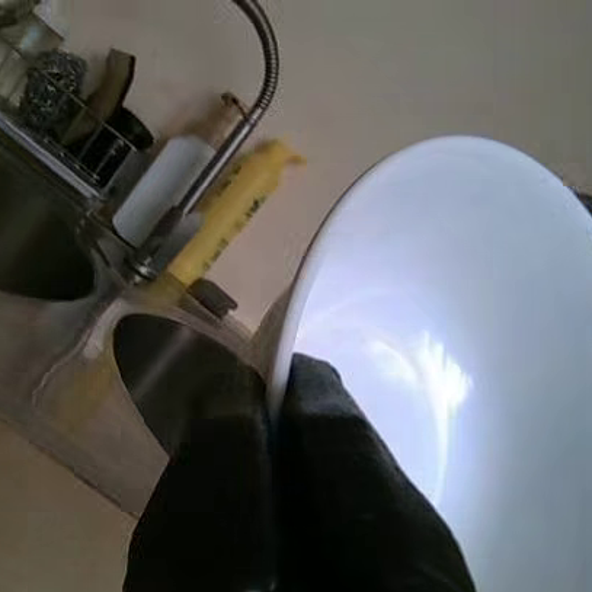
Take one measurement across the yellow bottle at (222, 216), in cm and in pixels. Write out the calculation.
Actual size ≈ 18.8 cm
Opposite edges: (171, 275), (286, 145)
Size in pixels = √((286 - 171)² + (275 - 145)²) = 174 px
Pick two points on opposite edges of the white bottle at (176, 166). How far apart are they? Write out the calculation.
Actual size ≈ 18.4 cm
Opposite edges: (123, 236), (231, 95)
Size in pixels = √((231 - 123)² + (236 - 95)²) = 178 px
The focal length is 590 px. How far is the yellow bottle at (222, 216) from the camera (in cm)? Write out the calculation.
Distance = focal length · actual size / size in pixels = 590 · 18.8 / 174 = 63.7 cm
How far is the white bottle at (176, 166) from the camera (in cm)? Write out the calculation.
Distance = focal length · actual size / size in pixels = 590 · 18.4 / 178 = 61.0 cm
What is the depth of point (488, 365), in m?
0.170
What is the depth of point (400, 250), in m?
0.147
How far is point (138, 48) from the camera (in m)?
0.642
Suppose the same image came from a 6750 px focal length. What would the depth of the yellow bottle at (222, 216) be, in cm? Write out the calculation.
Distance = focal length · actual size / size in pixels = 6750 · 18.8 / 174 = 729.3 cm
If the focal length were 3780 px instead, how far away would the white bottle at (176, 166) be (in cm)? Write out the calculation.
Distance = focal length · actual size / size in pixels = 3780 · 18.4 / 178 = 390.7 cm
